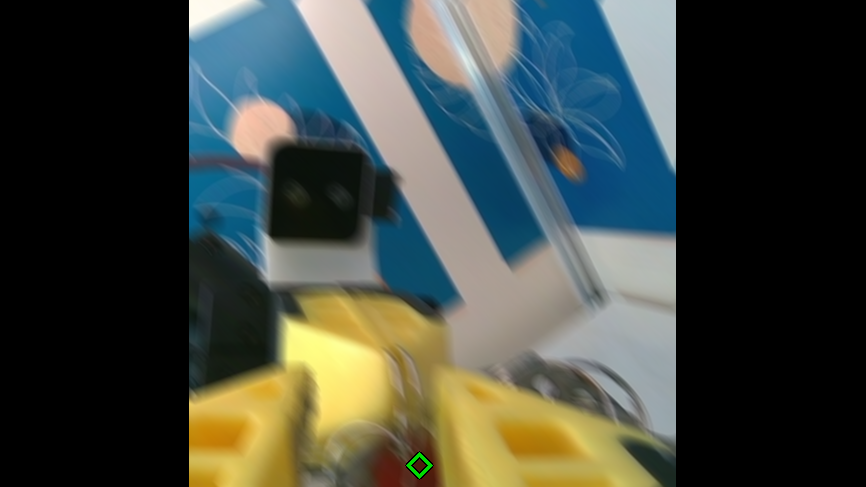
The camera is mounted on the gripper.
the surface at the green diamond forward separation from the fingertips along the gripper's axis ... 22 mm.
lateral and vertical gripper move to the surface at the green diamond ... Right by 14 mm and down by 55 mm.
